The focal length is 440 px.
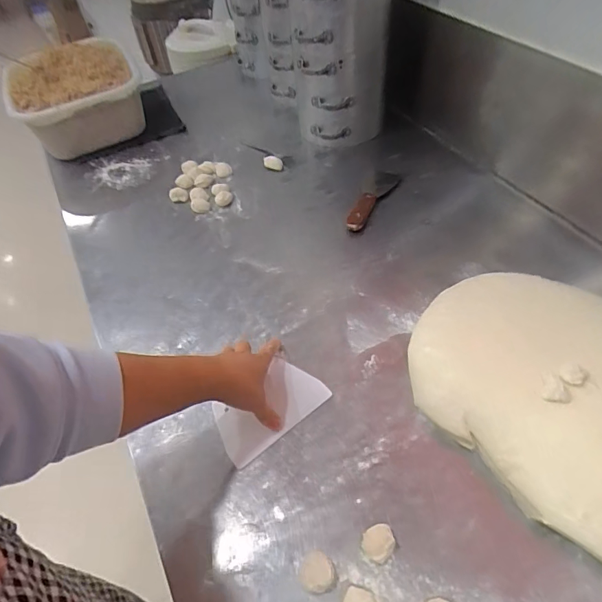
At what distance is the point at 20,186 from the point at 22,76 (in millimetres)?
248

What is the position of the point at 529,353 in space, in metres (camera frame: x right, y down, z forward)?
(0.277, 0.064, 0.536)

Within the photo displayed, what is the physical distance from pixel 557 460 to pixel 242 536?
0.346 meters

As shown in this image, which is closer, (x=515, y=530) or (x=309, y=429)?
(x=515, y=530)

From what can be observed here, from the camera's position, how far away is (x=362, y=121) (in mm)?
1007

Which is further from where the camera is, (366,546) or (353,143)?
(353,143)

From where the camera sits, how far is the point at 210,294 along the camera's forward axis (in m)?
0.708

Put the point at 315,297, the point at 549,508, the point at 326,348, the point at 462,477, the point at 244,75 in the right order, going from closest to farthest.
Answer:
the point at 549,508, the point at 462,477, the point at 326,348, the point at 315,297, the point at 244,75

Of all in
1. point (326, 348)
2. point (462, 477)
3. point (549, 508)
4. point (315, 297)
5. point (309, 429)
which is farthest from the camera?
point (315, 297)

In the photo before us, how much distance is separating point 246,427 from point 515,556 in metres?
0.327

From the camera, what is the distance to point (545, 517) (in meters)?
0.453

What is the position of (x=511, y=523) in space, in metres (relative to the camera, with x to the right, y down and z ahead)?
(0.227, 0.239, 0.476)

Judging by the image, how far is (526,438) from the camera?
18.99 inches

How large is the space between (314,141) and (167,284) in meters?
0.491

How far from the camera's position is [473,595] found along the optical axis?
438mm

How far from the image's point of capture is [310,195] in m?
0.889

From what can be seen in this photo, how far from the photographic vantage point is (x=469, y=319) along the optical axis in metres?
0.603

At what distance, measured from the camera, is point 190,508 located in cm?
50.9

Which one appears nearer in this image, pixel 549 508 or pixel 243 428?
pixel 549 508

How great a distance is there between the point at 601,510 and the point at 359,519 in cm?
24.0

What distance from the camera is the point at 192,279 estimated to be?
73.7cm

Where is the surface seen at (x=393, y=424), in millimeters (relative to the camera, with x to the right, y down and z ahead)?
(116, 155, 558)

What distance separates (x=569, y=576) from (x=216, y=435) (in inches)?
16.10
